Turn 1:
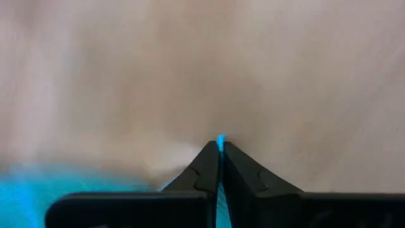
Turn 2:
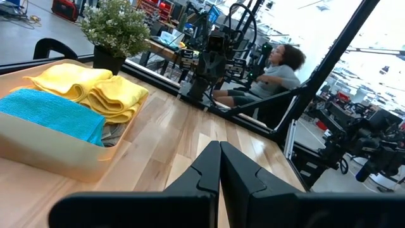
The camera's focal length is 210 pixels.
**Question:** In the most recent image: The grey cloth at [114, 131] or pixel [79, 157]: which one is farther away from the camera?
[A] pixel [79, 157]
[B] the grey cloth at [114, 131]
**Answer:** B

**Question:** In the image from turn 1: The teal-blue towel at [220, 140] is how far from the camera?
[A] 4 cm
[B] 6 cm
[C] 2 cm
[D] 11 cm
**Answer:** D

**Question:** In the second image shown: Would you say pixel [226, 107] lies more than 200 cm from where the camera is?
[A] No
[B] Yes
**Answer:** A

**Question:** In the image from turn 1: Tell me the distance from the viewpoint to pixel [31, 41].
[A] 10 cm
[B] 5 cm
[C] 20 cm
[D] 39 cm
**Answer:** A

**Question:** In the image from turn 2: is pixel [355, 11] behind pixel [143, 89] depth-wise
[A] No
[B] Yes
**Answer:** B

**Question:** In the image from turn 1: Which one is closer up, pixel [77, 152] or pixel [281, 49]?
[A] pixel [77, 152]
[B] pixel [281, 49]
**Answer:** B

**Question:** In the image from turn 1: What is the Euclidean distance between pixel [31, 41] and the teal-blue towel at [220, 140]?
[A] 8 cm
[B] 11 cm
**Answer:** B

